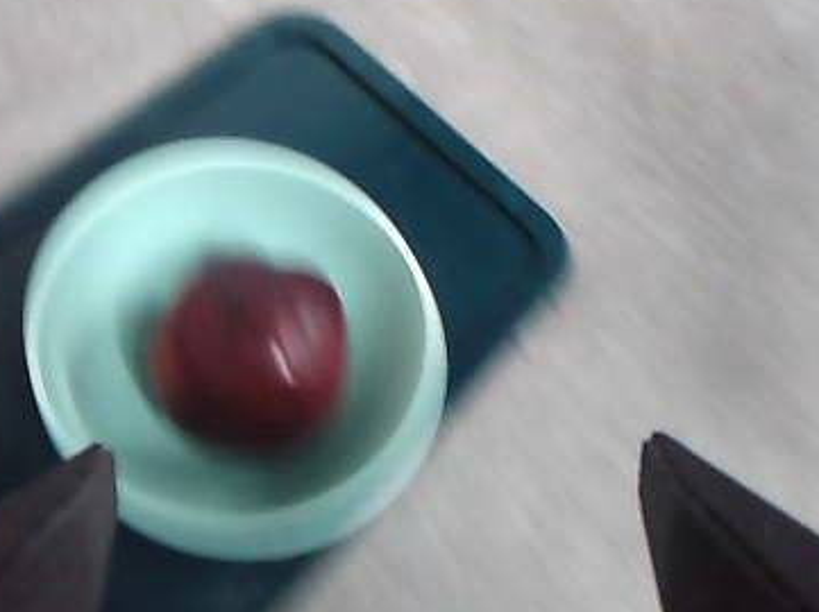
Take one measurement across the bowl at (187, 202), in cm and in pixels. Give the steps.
Actual size ≈ 13.3 cm
Edges: (86, 187), (384, 507)
Size in the image = √((384 - 86)² + (507 - 187)²) = 437 px
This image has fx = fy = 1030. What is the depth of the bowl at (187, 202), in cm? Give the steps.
Depth = focal length × actual size / size in the image = 1030 × 13.3 / 437 = 31.3 cm
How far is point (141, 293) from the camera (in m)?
0.348
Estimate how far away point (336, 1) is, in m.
0.448
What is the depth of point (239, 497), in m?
0.314
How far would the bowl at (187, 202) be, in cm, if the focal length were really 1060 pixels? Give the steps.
Depth = focal length × actual size / size in the image = 1060 × 13.3 / 437 = 32.3 cm
